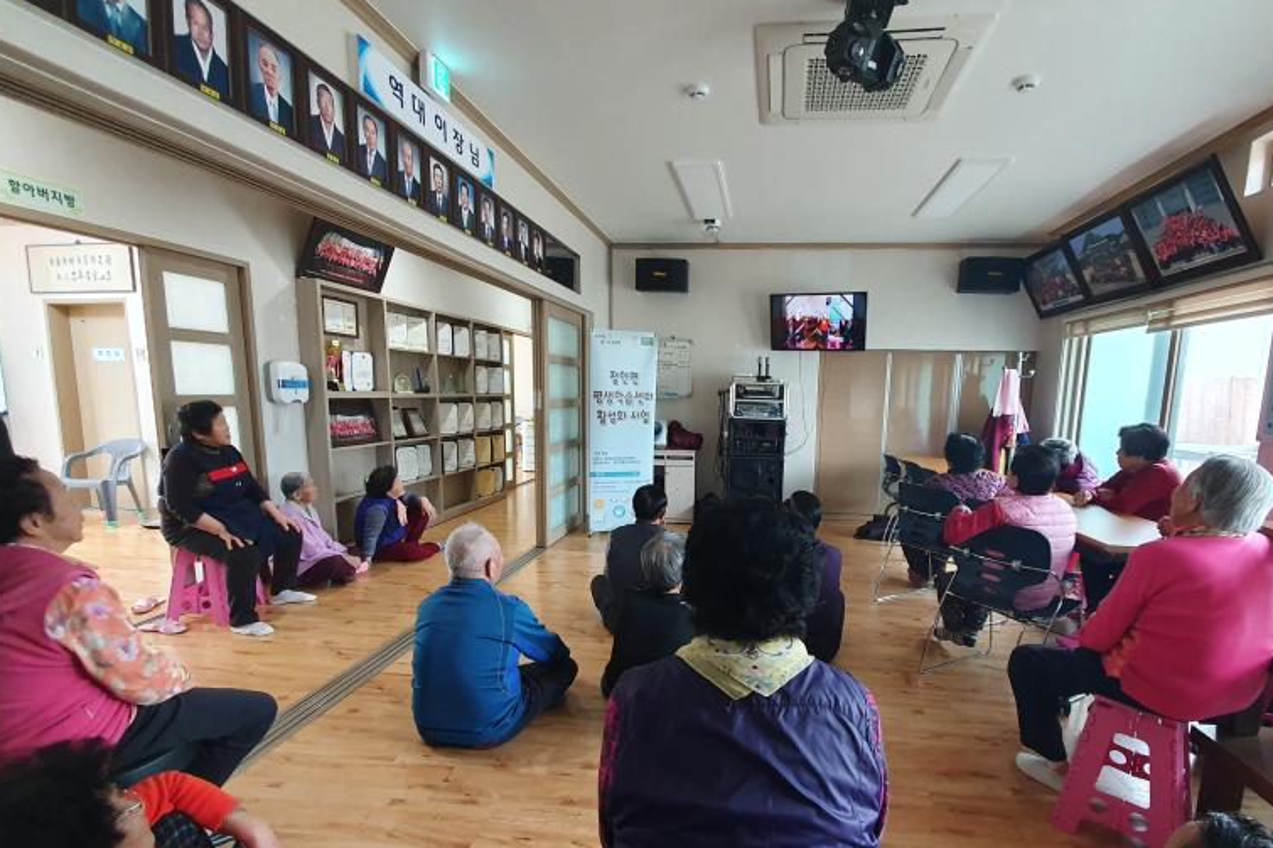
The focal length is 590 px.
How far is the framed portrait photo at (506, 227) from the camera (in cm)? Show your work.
Opposite edges: (508, 205), (507, 255)
True size ≈ 32.4 cm
Size in pixels = √((508 − 507)² + (255 − 205)²) = 50 px
Depth = focal length × true size / size in pixels = 590 × 32.4 / 50 = 382.3 cm
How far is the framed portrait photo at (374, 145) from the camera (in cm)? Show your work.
Opposite edges: (370, 107), (374, 185)
True size ≈ 32.4 cm
Size in pixels = √((374 − 370)² + (185 − 107)²) = 78 px
Depth = focal length × true size / size in pixels = 590 × 32.4 / 78 = 245.1 cm
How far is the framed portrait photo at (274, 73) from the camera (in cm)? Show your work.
Opposite edges: (249, 24), (295, 137)
True size ≈ 40.7 cm
Size in pixels = √((295 − 249)² + (137 − 24)²) = 122 px
Depth = focal length × true size / size in pixels = 590 × 40.7 / 122 = 196.8 cm
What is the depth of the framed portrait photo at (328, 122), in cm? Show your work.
Opposite edges: (320, 70), (327, 160)
True size ≈ 33.8 cm
Size in pixels = √((327 − 320)² + (160 − 70)²) = 90 px
Depth = focal length × true size / size in pixels = 590 × 33.8 / 90 = 221.6 cm
